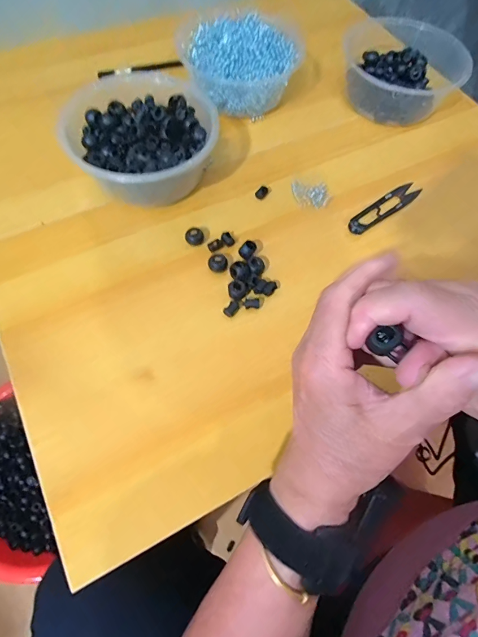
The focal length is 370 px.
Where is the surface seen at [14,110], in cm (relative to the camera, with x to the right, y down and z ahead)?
(-25.0, -23.2, 41.5)

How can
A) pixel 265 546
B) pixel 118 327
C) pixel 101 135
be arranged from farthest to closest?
1. pixel 101 135
2. pixel 118 327
3. pixel 265 546

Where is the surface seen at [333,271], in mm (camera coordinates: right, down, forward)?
(88, -44, 345)

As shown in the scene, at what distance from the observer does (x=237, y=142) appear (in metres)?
0.409

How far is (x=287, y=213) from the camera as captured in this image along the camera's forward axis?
0.369m

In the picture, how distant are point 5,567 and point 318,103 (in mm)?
774

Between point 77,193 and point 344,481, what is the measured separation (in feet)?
1.143

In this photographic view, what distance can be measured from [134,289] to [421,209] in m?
0.292

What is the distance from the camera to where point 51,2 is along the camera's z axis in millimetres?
503

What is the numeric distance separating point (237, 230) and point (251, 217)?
0.071 ft

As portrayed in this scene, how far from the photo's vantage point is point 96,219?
357 millimetres

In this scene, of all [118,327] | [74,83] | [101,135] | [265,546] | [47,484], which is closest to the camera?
[265,546]

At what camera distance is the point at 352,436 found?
0.576ft

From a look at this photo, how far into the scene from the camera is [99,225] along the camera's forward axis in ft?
1.159

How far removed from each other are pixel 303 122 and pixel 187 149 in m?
0.154

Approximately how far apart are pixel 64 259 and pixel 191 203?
0.427 feet

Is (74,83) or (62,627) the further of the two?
(74,83)

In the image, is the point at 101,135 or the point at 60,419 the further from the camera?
the point at 101,135

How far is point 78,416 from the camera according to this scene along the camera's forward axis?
0.269 meters

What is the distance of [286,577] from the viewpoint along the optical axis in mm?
184

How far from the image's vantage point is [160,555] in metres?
0.273

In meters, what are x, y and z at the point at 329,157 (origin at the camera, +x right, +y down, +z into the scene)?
(0.099, -0.176, 0.408)

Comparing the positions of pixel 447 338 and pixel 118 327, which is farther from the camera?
pixel 118 327
